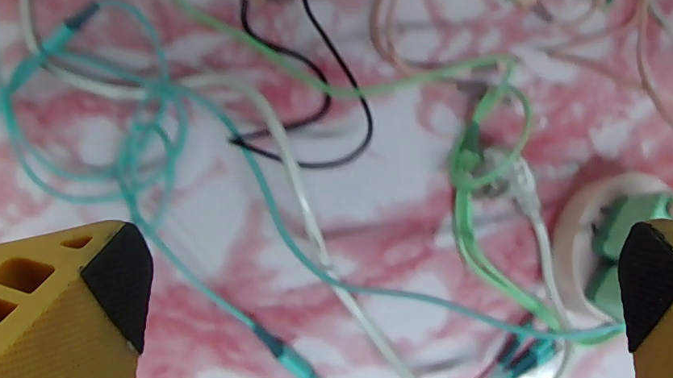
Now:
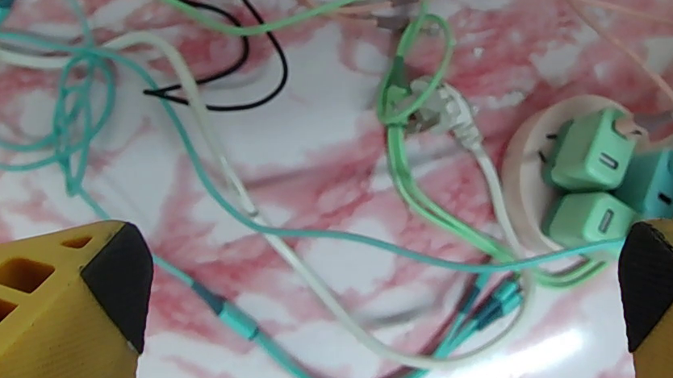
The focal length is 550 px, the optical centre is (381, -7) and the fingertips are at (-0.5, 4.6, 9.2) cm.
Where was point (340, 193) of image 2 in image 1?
[405, 249]
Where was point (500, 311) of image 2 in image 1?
[535, 364]
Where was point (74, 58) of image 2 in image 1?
[146, 91]
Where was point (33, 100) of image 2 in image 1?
[95, 127]
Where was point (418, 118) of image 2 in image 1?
[491, 186]
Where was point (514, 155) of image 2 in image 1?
[567, 224]
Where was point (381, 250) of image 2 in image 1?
[435, 304]
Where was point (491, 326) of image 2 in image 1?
[524, 376]
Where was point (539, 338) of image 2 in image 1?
out of view
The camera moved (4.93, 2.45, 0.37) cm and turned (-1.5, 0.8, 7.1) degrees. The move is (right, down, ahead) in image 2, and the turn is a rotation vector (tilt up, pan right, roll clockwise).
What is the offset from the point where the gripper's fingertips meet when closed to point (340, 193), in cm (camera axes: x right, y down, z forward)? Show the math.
In image 1: (405, 249)
Lens distortion: too large to triangulate
Estimated depth ≈ 28.2 cm
Right of the camera ≈ -2.2 cm
Down from the camera ≈ 10.9 cm
From the fingertips = (right, down, depth) - fingertips = (-2.2, 10.9, 28.2) - (-0.5, 4.6, 9.2) = (-1.7, 6.3, 19.0) cm
Would closing now pinch that exact spot? no
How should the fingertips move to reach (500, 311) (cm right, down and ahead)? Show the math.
In image 1: (535, 364)
Lens distortion: too large to triangulate
Estimated depth ≈ 26.4 cm
Right of the camera ≈ 6.8 cm
Down from the camera ≈ 18.1 cm
From the fingertips = (right, down, depth) - fingertips = (6.8, 18.1, 26.4) - (-0.5, 4.6, 9.2) = (7.3, 13.5, 17.2) cm
Would closing now pinch that exact spot? no
